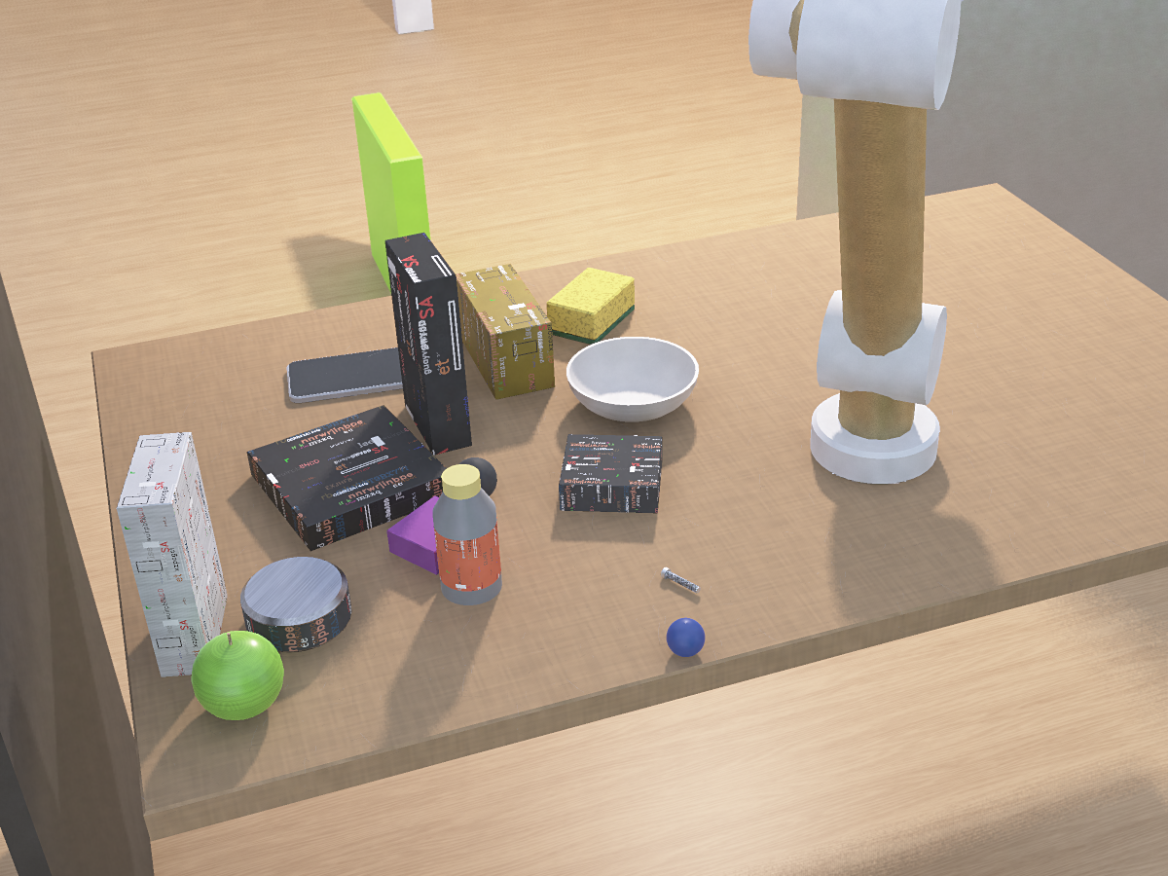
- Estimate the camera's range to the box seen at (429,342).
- roughly 1.31 metres
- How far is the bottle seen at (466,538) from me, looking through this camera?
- roughly 1.15 metres
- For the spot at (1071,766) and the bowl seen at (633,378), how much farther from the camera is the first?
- roughly 0.36 metres
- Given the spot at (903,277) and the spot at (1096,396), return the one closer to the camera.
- the spot at (903,277)
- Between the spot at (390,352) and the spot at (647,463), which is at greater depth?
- the spot at (390,352)
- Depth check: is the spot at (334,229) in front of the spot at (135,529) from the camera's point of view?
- no
